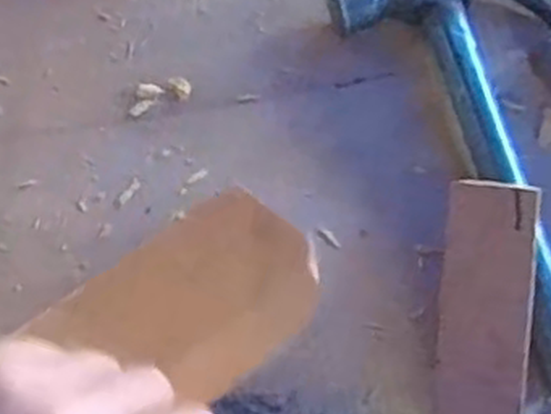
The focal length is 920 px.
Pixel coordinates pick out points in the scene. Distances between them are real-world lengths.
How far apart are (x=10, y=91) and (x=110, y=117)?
6.0cm

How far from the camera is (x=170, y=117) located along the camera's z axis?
49.1 cm

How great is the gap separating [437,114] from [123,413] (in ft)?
0.83

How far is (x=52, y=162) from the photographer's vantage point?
483mm

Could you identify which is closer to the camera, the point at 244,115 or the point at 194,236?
the point at 194,236

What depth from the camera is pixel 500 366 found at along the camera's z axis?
1.284 feet

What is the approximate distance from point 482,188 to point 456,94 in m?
0.10

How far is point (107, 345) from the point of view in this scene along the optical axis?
38.2 centimetres

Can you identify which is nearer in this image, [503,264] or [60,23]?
[503,264]

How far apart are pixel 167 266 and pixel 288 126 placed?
119 mm

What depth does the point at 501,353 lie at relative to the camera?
391 millimetres

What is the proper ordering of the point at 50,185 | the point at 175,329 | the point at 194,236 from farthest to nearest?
1. the point at 50,185
2. the point at 194,236
3. the point at 175,329

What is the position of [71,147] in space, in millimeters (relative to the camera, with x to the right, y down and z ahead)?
(-108, -31, 487)

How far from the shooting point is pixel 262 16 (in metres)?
0.51

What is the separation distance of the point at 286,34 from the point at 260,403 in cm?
20.2

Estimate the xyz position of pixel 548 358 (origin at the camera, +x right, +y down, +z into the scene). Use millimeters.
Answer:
(123, 68, 420)

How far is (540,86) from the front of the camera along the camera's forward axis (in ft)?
1.60

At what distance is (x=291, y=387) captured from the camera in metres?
0.44

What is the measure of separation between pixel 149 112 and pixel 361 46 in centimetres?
12.1

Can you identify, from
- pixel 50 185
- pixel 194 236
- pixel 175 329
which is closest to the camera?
pixel 175 329

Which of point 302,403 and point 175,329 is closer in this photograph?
point 175,329

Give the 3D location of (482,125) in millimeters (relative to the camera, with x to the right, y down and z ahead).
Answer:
(103, -41, 460)

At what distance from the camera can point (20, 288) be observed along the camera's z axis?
45.6 cm
